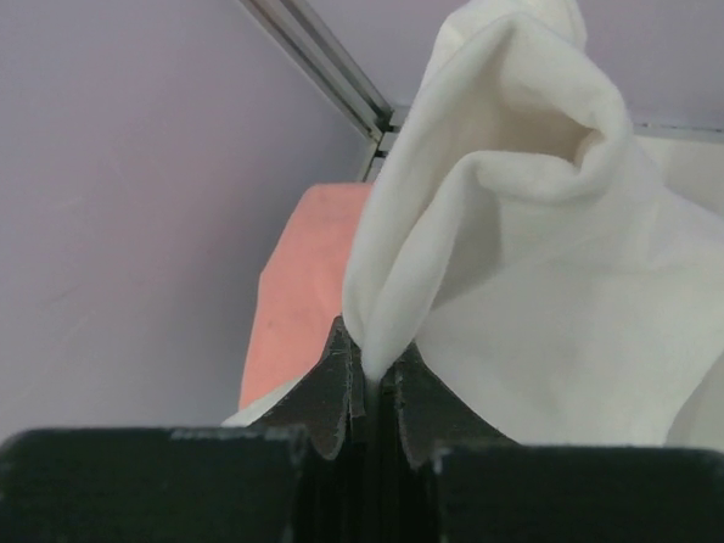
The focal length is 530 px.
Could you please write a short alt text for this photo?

A dark gripper holds a bunched-up piece of white fabric above a work area.

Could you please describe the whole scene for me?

A dark two-fingered gripper at the bottom of the view is pinching soft white cloth, which rises in a twisted fold and spreads out to the right. Behind it on the left is a flat salmon-pink item, partly hidden by the cloth. The surroundings are plain pale grey surfaces, with metal rails meeting near the top.

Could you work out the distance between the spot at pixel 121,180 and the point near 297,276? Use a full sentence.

Between the spot at pixel 121,180 and the point near 297,276, the distance is 145 mm.

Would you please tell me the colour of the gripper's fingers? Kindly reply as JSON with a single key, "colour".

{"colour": "black"}

